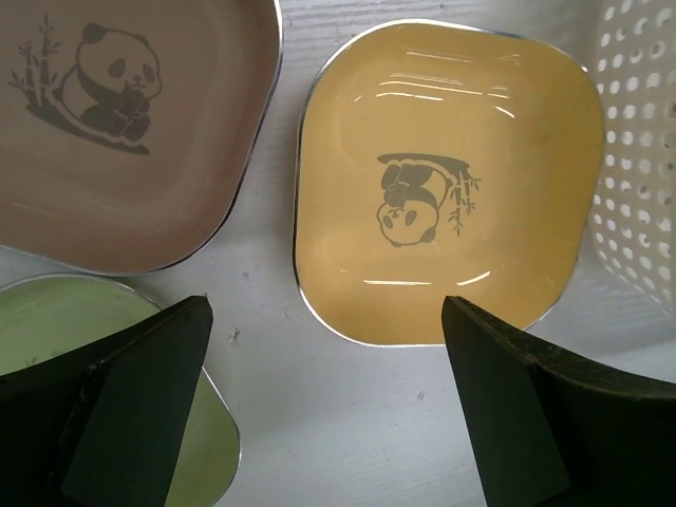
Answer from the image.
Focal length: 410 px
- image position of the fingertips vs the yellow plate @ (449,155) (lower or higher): Lower
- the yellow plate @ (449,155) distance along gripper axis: 94 mm
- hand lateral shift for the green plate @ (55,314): Left 134 mm
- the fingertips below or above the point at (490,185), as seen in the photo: Below
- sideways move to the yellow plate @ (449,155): Right 62 mm
